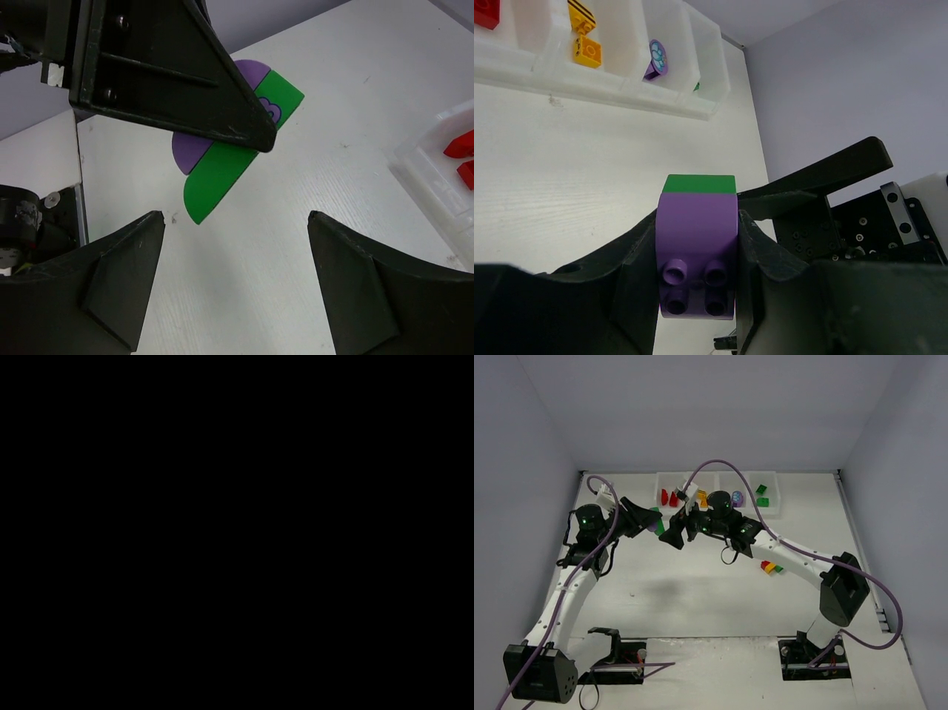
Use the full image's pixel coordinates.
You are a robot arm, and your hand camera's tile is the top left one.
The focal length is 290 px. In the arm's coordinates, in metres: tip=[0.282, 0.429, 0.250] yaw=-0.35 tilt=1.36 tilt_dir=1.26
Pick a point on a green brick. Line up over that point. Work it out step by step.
Green brick: at (223, 174)
Where the gripper would land: (274, 287)
Gap right in the image ≈ -0.002 m
Gap up in the image ≈ 0.016 m
Image right, in the arm's axes = (cos(yaw), sin(yaw)) = (cos(-0.35), sin(-0.35)) = (0.939, -0.343)
Image up, in the arm's axes = (-sin(yaw), cos(yaw)) = (0.343, 0.939)
Move = gap right × image right + gap up × image up = -0.002 × (0.939, -0.343) + 0.016 × (0.343, 0.939) = (0.004, 0.016) m
Target = tip + move = (0.282, 0.429) + (0.004, 0.016) = (0.286, 0.445) m
Length of the move = √(0.004² + 0.016²) = 0.016 m
Lined up before moving (within 0.02 m)? 0.016 < 0.02, so yes
